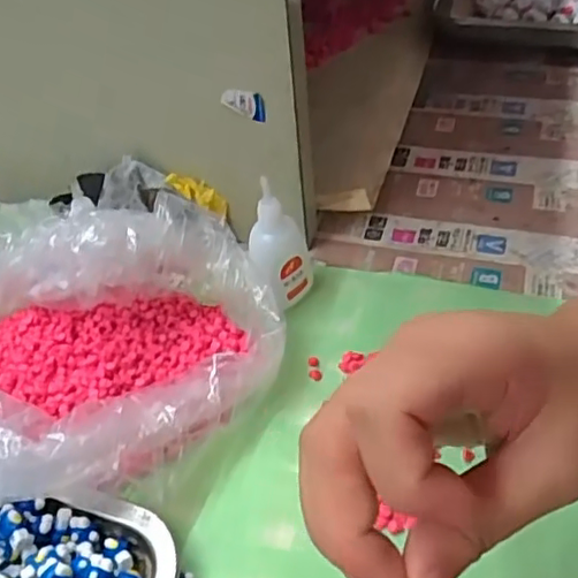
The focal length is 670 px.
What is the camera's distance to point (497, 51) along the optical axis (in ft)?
2.031

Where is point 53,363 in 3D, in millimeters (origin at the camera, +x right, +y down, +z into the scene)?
(-142, 45, 405)

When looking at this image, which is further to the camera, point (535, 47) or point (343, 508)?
point (535, 47)

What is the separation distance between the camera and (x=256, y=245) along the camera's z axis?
1.386 feet

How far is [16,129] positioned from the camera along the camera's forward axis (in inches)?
20.63

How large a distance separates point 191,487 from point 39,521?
76 millimetres

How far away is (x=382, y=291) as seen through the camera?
45.1 cm

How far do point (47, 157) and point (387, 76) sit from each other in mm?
312

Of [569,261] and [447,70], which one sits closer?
[569,261]

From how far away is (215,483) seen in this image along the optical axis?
1.192ft

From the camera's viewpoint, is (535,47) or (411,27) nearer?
(535,47)

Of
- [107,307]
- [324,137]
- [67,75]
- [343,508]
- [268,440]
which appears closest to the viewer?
[343,508]

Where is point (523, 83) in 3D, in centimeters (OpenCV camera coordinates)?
(20.9, -18.3, 59.5)

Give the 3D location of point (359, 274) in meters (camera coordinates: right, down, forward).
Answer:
(0.049, -0.010, 0.461)

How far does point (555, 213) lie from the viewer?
484 mm

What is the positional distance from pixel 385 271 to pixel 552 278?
10.9 cm

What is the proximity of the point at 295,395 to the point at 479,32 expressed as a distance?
1.312 feet

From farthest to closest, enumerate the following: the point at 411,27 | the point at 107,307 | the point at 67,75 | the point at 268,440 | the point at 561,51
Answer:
the point at 411,27
the point at 561,51
the point at 67,75
the point at 107,307
the point at 268,440

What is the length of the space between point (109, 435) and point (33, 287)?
0.468ft

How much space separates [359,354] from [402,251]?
3.81 inches

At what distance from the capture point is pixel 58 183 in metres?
0.557

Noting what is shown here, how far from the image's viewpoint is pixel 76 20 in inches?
17.29

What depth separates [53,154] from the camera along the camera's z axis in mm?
538
